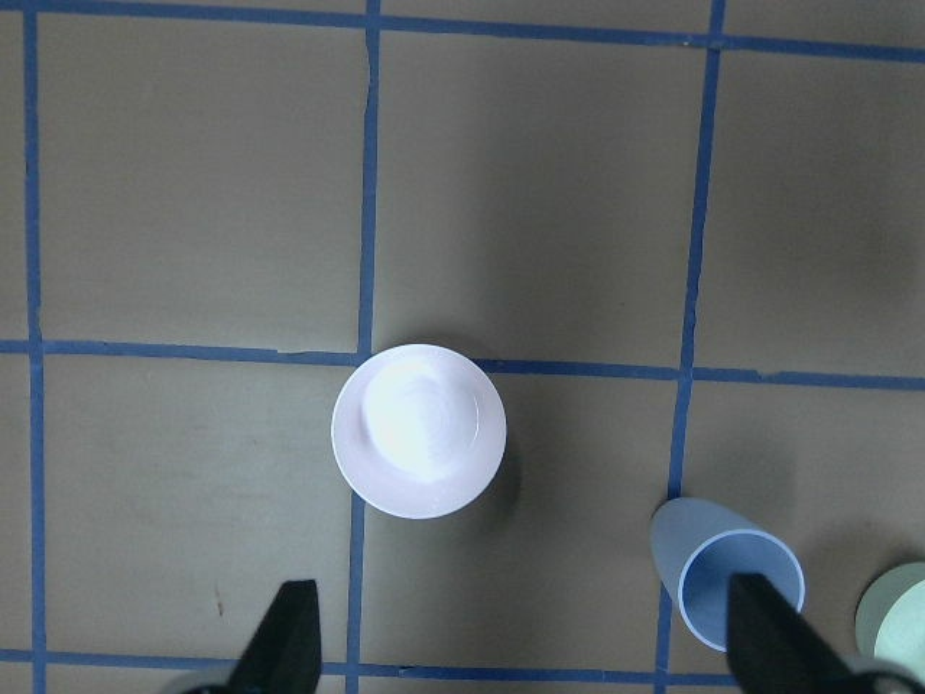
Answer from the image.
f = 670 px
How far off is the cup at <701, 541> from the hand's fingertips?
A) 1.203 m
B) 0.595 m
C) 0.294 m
C)
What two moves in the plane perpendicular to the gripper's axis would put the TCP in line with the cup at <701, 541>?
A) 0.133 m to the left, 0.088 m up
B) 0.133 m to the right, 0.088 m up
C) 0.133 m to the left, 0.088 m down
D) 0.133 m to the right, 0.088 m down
D)
